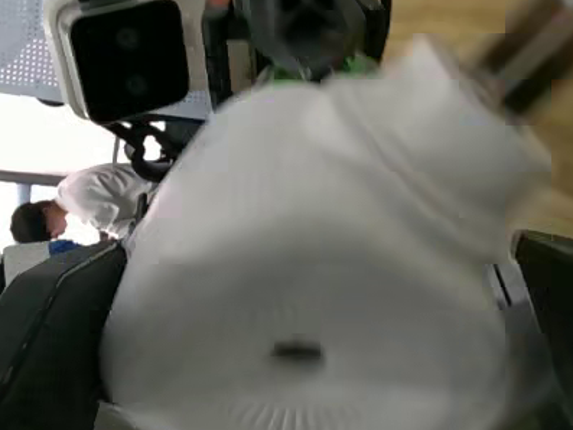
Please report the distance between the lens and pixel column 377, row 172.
7.7 cm
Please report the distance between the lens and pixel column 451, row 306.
8.2 cm
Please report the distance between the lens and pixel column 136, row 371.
8.8 cm
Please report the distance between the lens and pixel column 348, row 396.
9.4 cm
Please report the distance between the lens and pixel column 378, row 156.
7.8 cm
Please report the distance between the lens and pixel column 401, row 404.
9.4 cm
